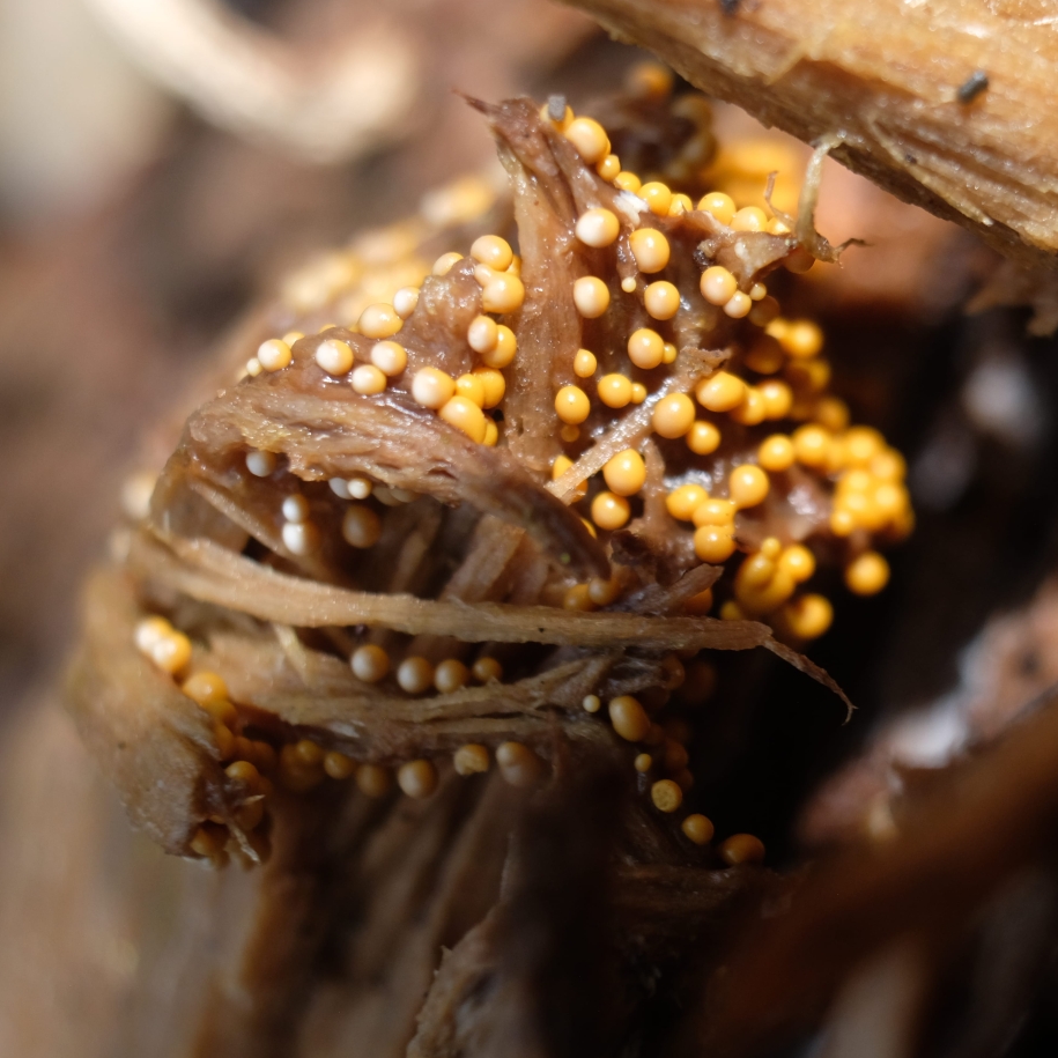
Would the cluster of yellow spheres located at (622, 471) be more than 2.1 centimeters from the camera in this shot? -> Yes
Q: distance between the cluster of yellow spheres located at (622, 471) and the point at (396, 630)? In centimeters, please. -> 0.6 centimeters
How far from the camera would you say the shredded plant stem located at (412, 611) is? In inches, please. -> 1.3 inches
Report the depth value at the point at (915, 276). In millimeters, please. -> 43 millimeters
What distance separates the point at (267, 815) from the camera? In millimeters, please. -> 36 millimeters
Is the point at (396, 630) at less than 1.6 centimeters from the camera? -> No
